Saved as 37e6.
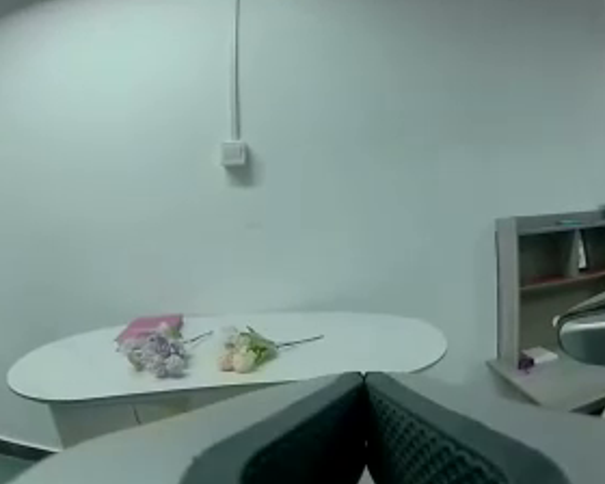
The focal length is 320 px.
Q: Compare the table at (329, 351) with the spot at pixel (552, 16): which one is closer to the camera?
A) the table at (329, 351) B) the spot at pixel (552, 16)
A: A
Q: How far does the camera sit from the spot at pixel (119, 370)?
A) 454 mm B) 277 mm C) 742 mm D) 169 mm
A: C
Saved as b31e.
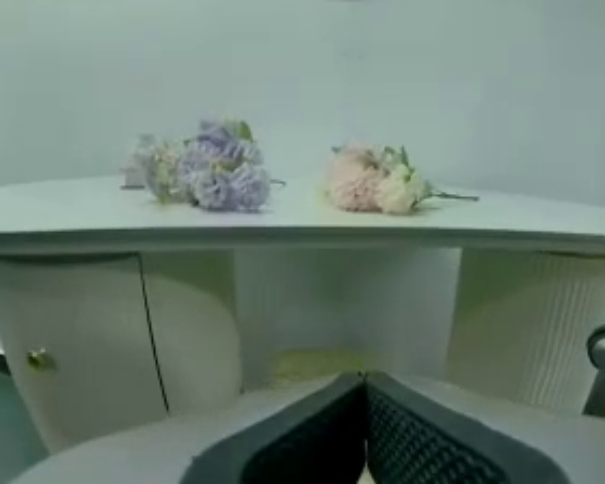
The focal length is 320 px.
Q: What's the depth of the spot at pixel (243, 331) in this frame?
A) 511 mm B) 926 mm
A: B
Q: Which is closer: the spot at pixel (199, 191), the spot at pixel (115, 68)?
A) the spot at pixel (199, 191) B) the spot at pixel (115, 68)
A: A
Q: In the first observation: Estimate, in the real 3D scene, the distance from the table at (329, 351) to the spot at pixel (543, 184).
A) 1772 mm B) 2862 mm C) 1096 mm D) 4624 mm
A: C
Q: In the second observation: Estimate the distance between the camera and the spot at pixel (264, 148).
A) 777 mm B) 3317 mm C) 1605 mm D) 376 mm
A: A
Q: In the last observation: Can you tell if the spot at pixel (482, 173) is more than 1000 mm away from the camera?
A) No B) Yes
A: A
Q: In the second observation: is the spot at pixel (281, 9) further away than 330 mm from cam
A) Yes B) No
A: A
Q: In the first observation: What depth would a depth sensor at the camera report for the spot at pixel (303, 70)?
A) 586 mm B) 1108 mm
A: B
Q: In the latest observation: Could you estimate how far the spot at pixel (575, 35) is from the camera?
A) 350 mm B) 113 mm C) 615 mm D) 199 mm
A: C
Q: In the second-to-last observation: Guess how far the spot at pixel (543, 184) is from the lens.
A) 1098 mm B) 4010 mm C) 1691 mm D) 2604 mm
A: A
